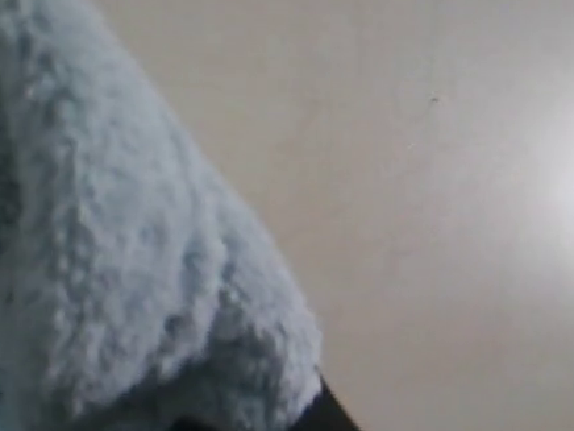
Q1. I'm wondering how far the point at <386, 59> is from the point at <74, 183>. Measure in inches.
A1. 6.3 inches

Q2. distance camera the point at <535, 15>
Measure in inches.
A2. 10.4 inches

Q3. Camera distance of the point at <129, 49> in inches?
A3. 7.0 inches

